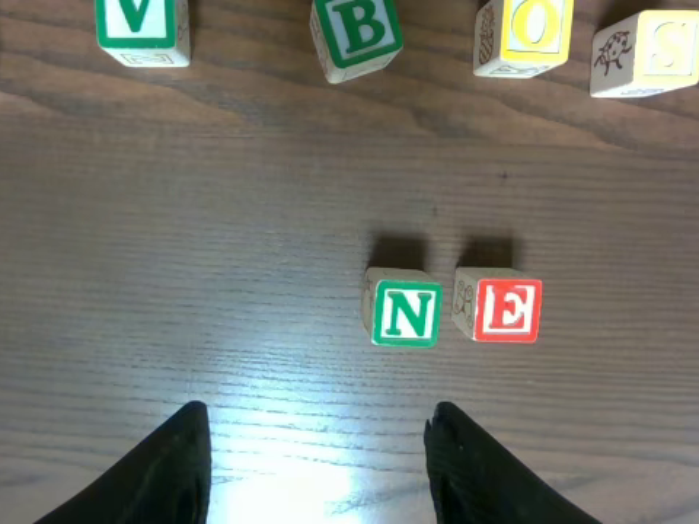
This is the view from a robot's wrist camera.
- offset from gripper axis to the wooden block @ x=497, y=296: Right by 8.2 centimeters, down by 3.5 centimeters.
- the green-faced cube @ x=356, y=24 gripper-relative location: Right by 1.7 centimeters, up by 7.5 centimeters, forward by 14.0 centimeters.
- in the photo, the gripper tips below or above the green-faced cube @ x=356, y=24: Below.
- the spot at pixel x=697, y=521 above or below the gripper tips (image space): Below.
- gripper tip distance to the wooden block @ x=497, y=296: 14.4 centimeters.
